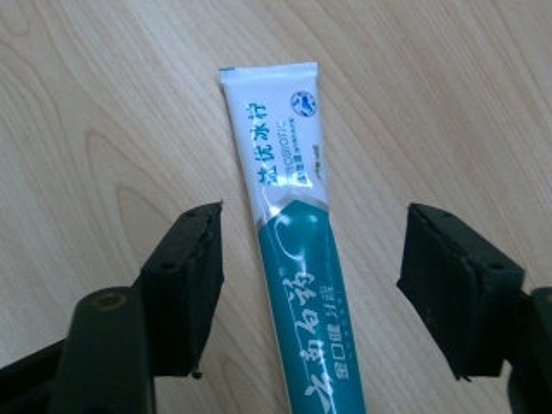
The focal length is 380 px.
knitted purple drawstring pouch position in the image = no knitted purple drawstring pouch in this image
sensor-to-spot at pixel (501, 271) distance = 6.6 cm
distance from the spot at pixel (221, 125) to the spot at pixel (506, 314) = 14.3 cm
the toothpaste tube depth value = 15.5 cm
